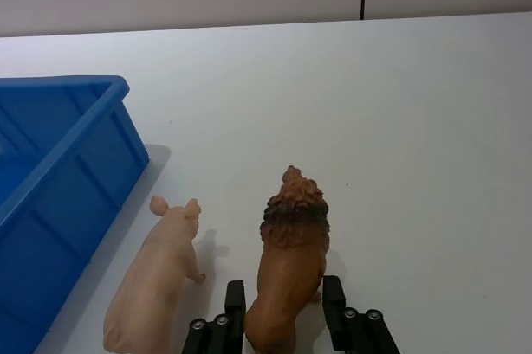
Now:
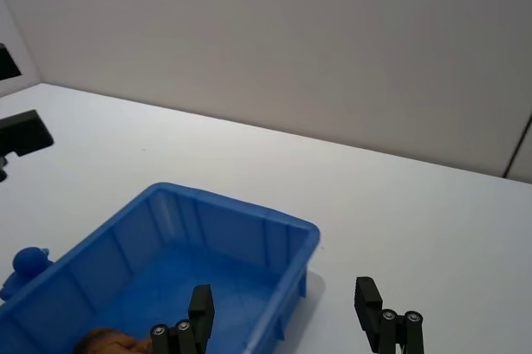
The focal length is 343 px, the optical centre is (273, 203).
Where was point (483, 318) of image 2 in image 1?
[329, 138]
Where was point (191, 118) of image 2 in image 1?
[26, 38]
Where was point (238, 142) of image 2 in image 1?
[82, 50]
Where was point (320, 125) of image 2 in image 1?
[168, 11]
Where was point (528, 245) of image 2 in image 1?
[377, 68]
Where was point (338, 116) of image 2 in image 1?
out of view
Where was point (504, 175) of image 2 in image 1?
[360, 16]
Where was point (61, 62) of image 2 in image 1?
out of view
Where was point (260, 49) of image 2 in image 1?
out of view
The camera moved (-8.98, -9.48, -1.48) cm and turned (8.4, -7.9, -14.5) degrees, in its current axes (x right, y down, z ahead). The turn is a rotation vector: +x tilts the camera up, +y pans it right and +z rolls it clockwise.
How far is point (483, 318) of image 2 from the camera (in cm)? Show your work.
Match in image 1: (329, 138)
Lens distortion: small
Corrected for the turn = (329, 138) rotated by (-8.4, 7.9, 14.5) degrees = (386, 210)
Shift in y = 210 - 318 = -108 px
Pixels from centre = 210 - 203 = 7 px
Depth = (focal length × move down - pixels from centre × move ahead) / shift = (343 × (-9.48) - 7 × (-1.48)) / (-108) = (-3251.64 - (-10.36)) / (-108) = -3241.28 / (-108) = 30.0 cm
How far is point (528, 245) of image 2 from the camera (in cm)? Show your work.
Match in image 1: (377, 68)
Lens distortion: small
Corrected for the turn = (377, 68) rotated by (-8.4, 7.9, 14.5) degrees = (451, 153)
Shift in y = 153 - 245 = -92 px
Pixels from centre = 153 - 203 = -50 px
Depth = (focal length × move down - pixels from centre × move ahead) / shift = (343 × (-9.48) - (-50) × (-1.48)) / (-92) = (-3251.64 - 74) / (-92) = -3325.64 / (-92) = 36.1 cm
